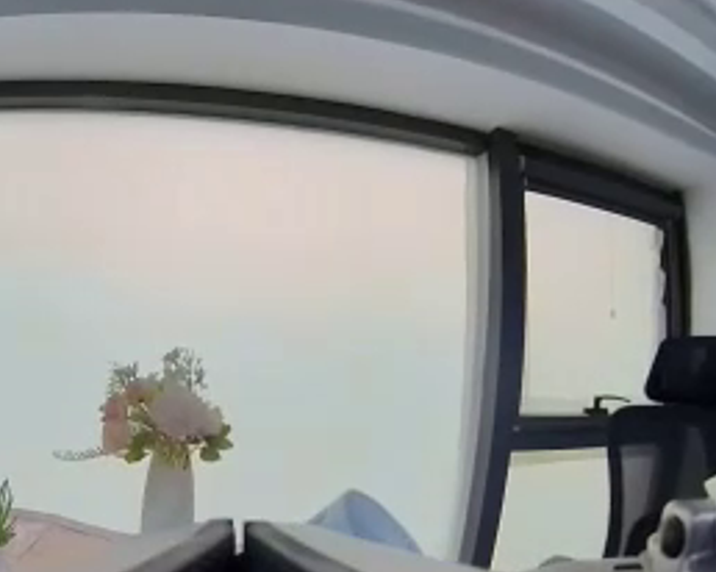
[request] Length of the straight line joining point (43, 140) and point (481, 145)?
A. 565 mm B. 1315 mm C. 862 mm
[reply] B
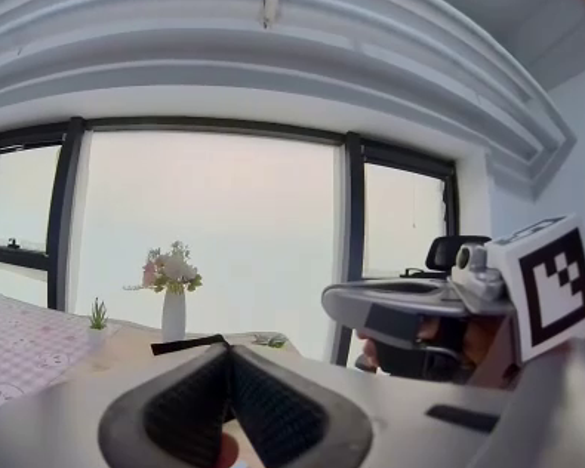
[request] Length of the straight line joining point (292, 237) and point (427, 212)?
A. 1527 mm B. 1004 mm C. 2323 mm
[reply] B
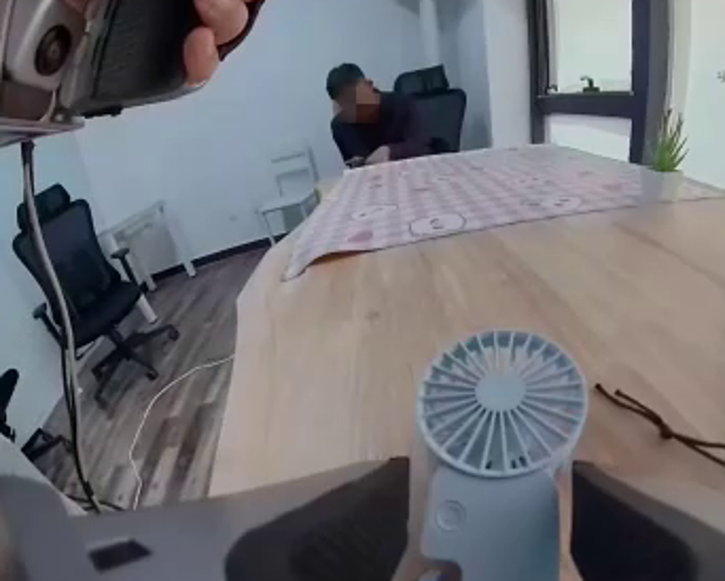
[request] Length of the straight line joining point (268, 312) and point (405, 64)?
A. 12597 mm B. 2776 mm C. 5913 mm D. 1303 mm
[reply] B
